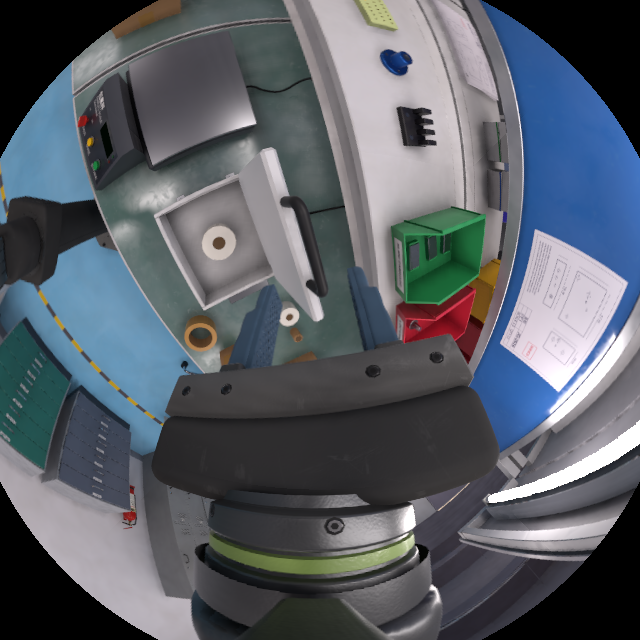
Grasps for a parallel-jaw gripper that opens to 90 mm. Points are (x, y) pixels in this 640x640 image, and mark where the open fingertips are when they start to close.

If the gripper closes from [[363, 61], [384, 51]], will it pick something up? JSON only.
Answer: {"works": false, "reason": "slips"}

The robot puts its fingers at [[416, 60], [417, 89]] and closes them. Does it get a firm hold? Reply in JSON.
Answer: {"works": false, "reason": "misses"}

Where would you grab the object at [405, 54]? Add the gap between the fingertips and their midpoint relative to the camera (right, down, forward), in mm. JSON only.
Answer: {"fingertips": [[381, 46], [405, 77]], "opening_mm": 68, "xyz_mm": [115, -401, 142]}

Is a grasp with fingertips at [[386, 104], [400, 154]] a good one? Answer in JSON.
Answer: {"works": false, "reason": "misses"}

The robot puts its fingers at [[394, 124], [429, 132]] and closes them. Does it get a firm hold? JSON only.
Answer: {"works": true}

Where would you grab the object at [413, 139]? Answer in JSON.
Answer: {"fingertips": [[410, 103], [416, 151]]}

